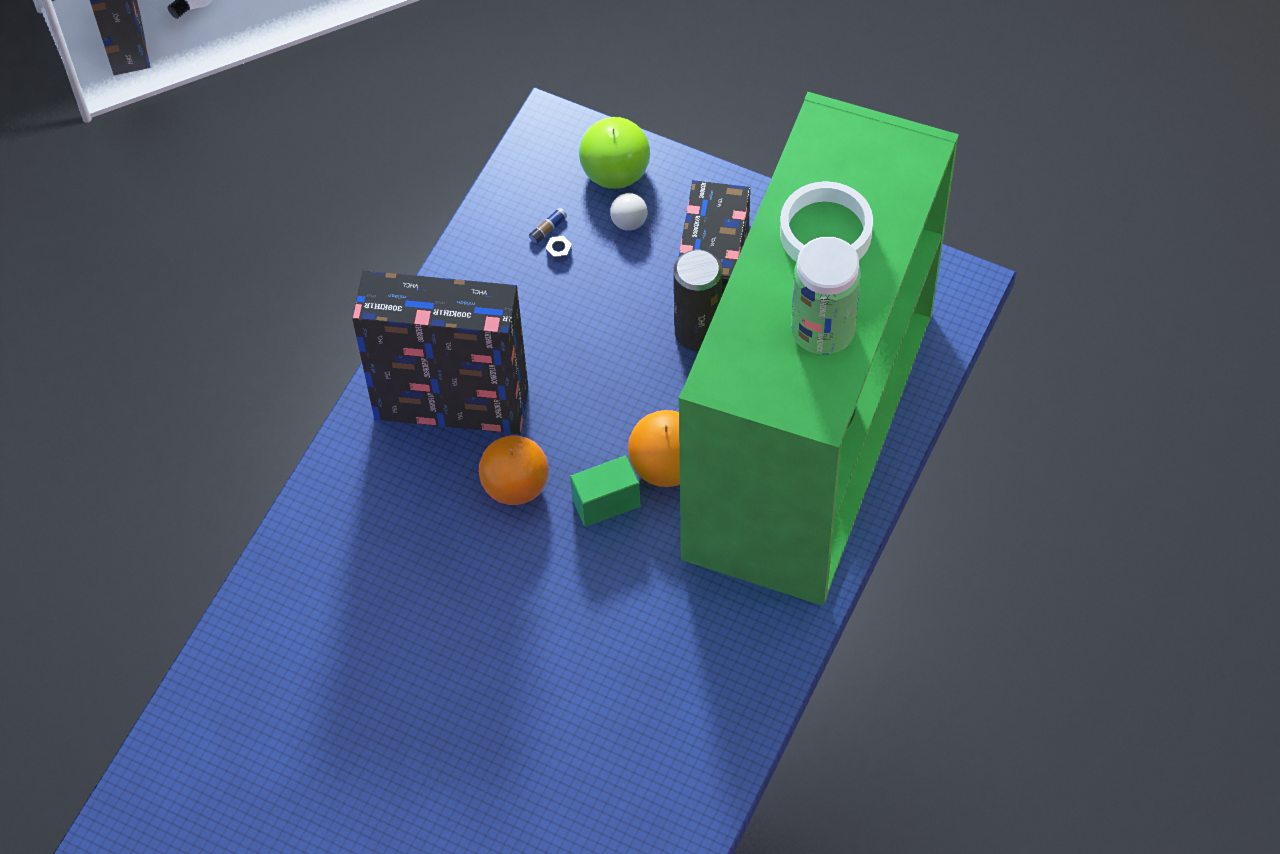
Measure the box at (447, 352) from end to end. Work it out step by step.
Physical span ≈ 17.9 cm
Endpoints: (358, 344), (525, 360)
Span in pixels = √((525 − 358)² + (360 − 344)²) = 168 px
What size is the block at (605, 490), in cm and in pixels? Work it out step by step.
Physical span ≈ 7.2 cm
Endpoints: (574, 502), (637, 479)
Span in pixels = √((637 − 574)² + (502 − 479)²) = 67 px
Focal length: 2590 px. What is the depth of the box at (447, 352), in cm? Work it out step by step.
Distance from the camera = focal length × physical span / span in pixels = 2590 × 17.9 / 168 = 276.0 cm
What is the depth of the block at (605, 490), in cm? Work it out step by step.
Distance from the camera = focal length × physical span / span in pixels = 2590 × 7.2 / 67 = 278.3 cm
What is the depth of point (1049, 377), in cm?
375.6
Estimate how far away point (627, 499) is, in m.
2.786
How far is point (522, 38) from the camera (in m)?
4.084
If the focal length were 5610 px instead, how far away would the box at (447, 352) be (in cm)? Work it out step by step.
Distance from the camera = focal length × physical span / span in pixels = 5610 × 17.9 / 168 = 597.7 cm
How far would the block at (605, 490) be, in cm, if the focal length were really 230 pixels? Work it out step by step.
Distance from the camera = focal length × physical span / span in pixels = 230 × 7.2 / 67 = 24.7 cm
